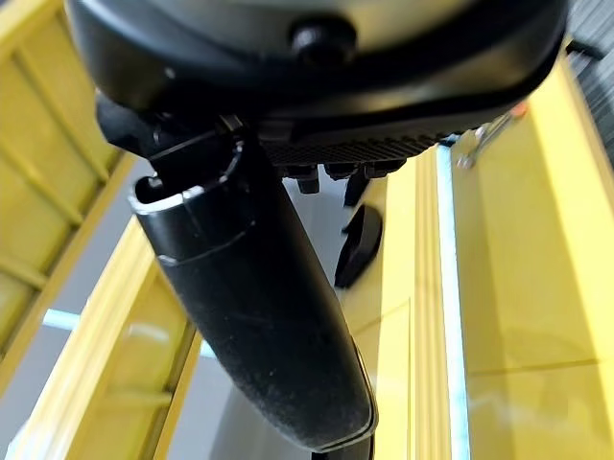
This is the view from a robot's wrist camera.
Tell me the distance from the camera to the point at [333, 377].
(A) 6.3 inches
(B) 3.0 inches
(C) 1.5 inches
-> B
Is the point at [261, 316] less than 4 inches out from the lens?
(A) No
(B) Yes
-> B
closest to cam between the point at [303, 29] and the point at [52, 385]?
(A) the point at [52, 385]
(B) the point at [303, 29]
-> B
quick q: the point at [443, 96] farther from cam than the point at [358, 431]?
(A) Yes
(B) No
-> B
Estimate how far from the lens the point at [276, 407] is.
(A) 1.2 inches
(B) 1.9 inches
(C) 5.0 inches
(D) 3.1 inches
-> D
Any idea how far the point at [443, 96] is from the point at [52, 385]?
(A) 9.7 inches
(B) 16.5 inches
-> B
